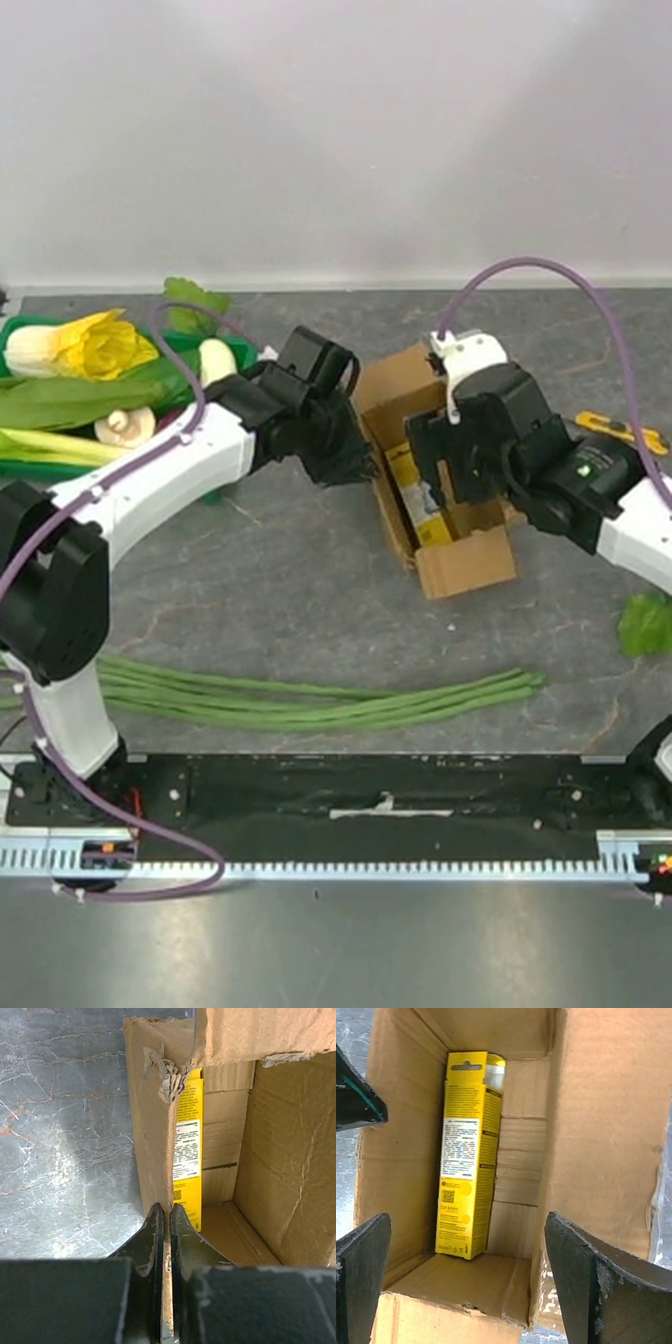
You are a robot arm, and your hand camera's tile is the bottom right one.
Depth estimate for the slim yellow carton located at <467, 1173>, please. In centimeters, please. 28.6 centimeters.
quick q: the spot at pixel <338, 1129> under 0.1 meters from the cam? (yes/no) No.
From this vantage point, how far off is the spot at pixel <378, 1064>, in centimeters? 20.1 centimeters.
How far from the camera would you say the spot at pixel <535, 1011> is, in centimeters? 22.9 centimeters.
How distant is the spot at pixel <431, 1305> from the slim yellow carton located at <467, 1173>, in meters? 0.123 meters.
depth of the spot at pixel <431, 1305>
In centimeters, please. 19.6 centimeters.
